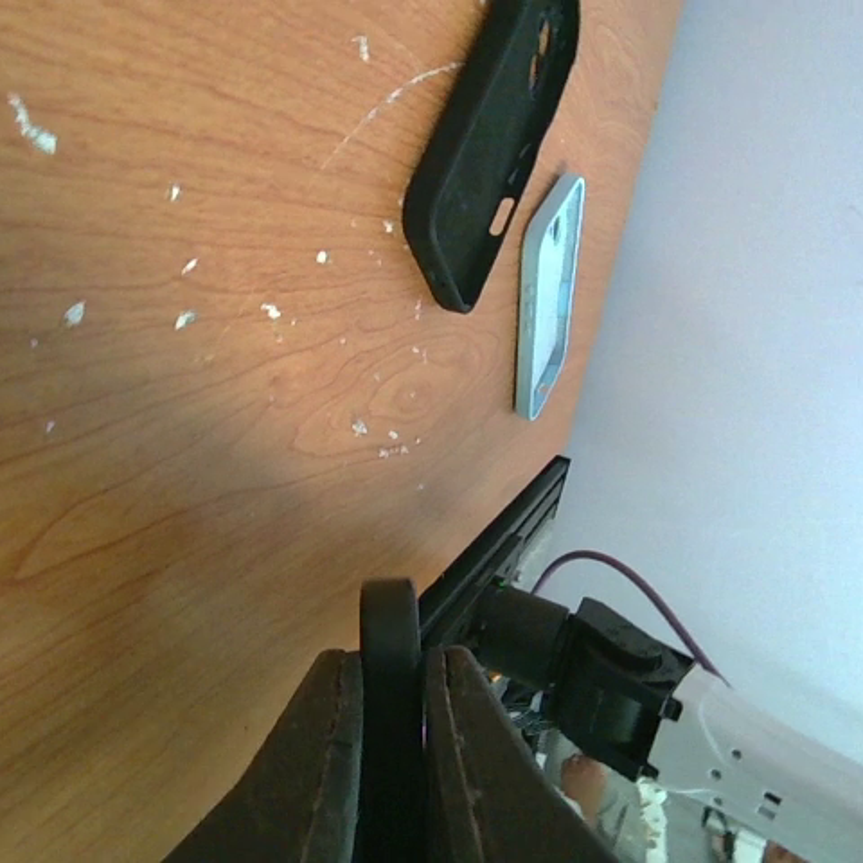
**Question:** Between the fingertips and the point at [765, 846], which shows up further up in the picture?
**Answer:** the fingertips

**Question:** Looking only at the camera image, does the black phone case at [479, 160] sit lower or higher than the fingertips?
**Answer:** higher

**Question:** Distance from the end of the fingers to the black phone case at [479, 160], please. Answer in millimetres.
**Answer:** 230 millimetres

